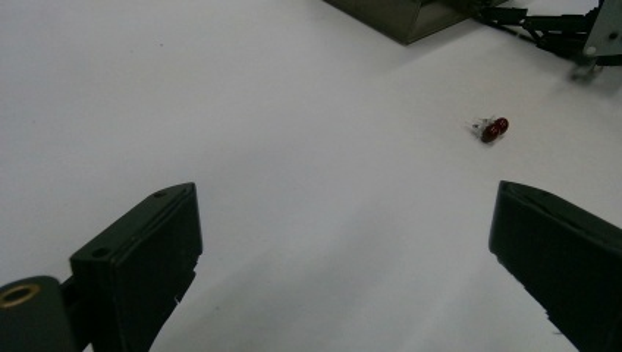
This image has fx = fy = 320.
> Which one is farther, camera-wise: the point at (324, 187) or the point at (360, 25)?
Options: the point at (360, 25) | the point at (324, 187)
the point at (360, 25)
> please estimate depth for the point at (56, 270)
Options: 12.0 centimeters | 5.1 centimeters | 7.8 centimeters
12.0 centimeters
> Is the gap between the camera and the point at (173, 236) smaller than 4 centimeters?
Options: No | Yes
No
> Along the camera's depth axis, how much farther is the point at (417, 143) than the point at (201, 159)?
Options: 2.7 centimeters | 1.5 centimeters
2.7 centimeters
